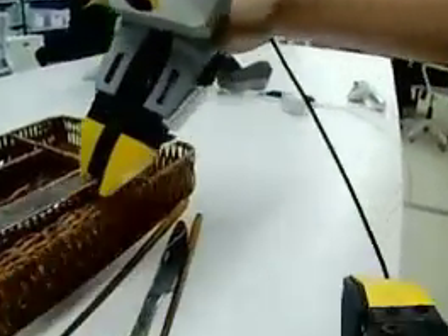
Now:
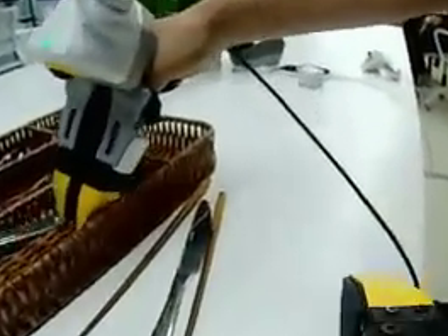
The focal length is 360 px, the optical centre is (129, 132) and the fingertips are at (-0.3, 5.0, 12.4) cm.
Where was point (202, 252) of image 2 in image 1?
[176, 272]
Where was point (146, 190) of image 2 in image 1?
[124, 207]
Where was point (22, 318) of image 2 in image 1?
out of view
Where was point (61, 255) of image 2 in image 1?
[35, 266]
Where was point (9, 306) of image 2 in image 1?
out of view
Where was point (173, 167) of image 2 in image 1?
[152, 185]
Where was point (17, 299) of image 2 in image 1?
out of view
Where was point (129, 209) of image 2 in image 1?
[106, 225]
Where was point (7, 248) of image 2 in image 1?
out of view
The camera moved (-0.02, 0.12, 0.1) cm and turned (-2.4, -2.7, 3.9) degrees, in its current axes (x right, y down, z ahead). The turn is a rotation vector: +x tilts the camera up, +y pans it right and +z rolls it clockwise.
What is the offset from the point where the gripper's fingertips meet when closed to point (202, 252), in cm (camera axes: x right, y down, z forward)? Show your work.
Match in image 1: (176, 272)
Lens distortion: small
With the camera's turn undone = (176, 272) rotated by (2.4, 2.7, -3.9) degrees = (201, 252)
Shift in x = 201 - 202 = -1 px, too small to triangulate
Estimated depth ≈ 28.6 cm
Right of the camera ≈ 6.1 cm
Down from the camera ≈ 10.1 cm
From the fingertips = (right, down, depth) - fingertips = (6.1, 10.1, 28.6) - (-0.3, 5.0, 12.4) = (6.4, 5.1, 16.2) cm
Would the fingertips close on that exact spot? no
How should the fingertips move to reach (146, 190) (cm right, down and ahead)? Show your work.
Match in image 1: (124, 207)
Lens distortion: small
With the camera's turn undone = (124, 207) rotated by (2.4, 2.7, -3.9) degrees = (145, 191)
Shift in x = 145 - 146 = -1 px, too small to triangulate
Estimated depth ≈ 30.8 cm
Right of the camera = (x - centre x) × depth / focal length = (146 - 129) × 30.8 / 360 = 1.5 cm
Down from the camera = (y - centre y) × depth / focal length = (190 - 132) × 30.8 / 360 = 5.0 cm
From the fingertips = (right, down, depth) - fingertips = (1.5, 5.0, 30.8) - (-0.3, 5.0, 12.4) = (1.8, 0.0, 18.4) cm
Would the fingertips close on that exact spot? no
